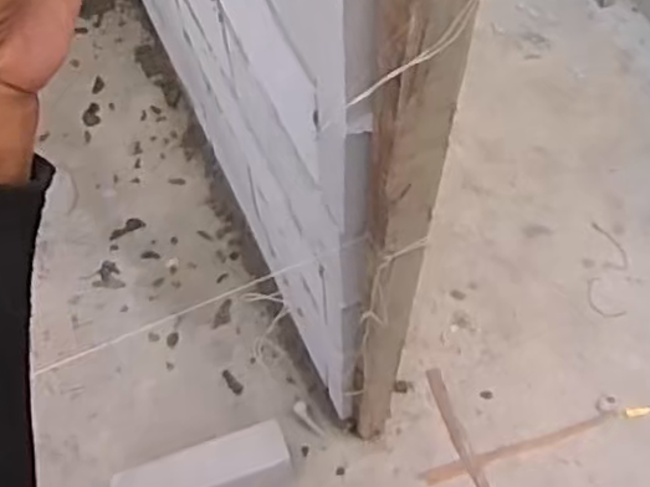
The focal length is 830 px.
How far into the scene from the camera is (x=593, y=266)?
1.690 m

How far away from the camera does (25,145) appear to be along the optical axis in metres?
0.296

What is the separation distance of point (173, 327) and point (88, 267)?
21.8cm

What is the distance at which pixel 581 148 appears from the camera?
179.2 cm

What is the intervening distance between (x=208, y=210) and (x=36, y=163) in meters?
1.423

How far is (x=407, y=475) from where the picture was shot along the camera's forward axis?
4.991ft

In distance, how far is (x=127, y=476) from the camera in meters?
1.314

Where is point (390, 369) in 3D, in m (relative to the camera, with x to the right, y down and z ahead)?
(0.094, 0.175, 1.180)

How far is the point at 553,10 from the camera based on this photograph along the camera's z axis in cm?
206.7

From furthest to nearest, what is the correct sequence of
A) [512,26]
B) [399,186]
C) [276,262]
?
[512,26] → [276,262] → [399,186]

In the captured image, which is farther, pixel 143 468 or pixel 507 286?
pixel 507 286

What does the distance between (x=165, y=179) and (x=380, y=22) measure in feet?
4.115

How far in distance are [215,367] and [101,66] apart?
75.3 cm

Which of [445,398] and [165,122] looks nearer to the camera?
[445,398]

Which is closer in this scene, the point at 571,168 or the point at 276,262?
the point at 276,262

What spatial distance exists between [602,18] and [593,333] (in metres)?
0.887

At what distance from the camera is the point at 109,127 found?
1796 mm

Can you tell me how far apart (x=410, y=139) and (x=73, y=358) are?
109.1 centimetres

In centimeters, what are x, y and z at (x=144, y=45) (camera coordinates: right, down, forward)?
(-41.3, -45.8, 188.8)

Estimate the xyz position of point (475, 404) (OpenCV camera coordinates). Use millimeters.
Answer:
(284, 299, 1575)

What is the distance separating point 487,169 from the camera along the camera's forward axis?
1.761 metres

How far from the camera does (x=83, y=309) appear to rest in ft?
5.321

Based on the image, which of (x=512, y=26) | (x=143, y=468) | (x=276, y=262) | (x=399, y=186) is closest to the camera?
(x=399, y=186)
